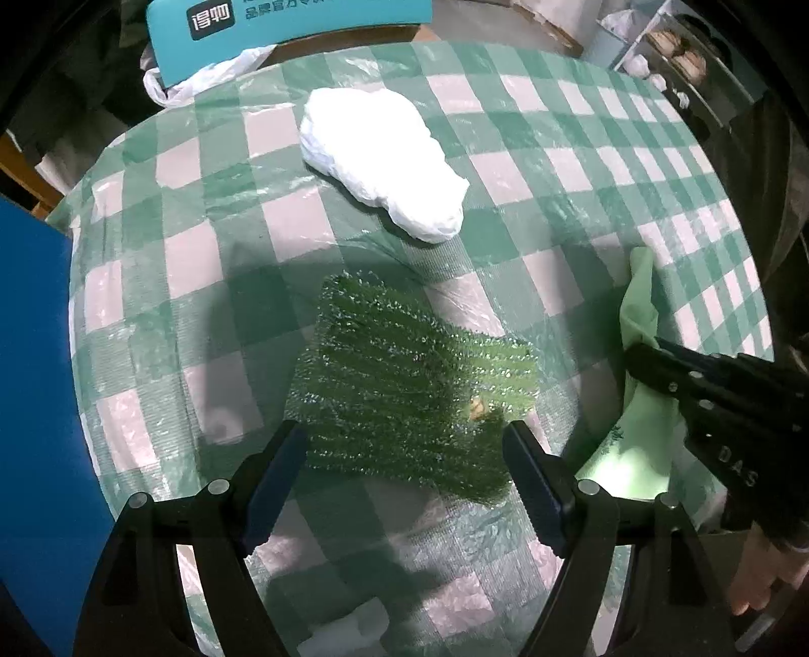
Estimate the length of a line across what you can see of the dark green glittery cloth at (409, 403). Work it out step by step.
Actual size ~ 7.5 cm
Endpoints: (386, 478), (437, 315)
Apparent size = sqrt((437 - 386)**2 + (478 - 315)**2) = 171 px
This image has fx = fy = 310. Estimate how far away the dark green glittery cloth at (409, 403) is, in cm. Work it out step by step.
Distance = focal length * actual size / apparent size = 310 * 7.5 / 171 = 13.6 cm
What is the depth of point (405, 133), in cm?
11.1
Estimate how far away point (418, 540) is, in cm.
12.1
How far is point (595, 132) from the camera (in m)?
0.172
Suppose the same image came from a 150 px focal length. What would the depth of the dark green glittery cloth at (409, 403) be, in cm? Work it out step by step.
Distance = focal length * actual size / apparent size = 150 * 7.5 / 171 = 6.6 cm
